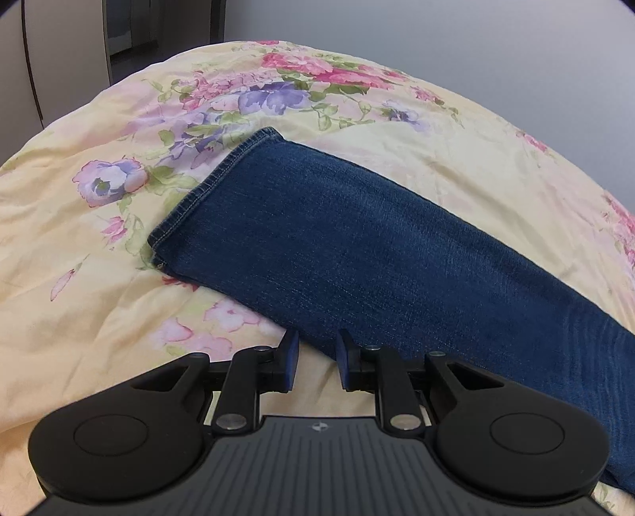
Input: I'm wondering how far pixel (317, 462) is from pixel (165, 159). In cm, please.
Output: My estimate is 29.1 centimeters.
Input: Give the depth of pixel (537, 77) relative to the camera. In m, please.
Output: The camera is 0.996 meters from pixel (537, 77).
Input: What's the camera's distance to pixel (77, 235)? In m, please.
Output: It's roughly 0.184 meters from the lens.
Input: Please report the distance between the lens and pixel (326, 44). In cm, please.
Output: About 146.0 centimeters from the camera.
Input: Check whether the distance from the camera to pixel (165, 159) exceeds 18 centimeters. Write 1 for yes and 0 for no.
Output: 1
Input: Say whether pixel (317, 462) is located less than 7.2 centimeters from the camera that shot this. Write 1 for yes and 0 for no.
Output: 1
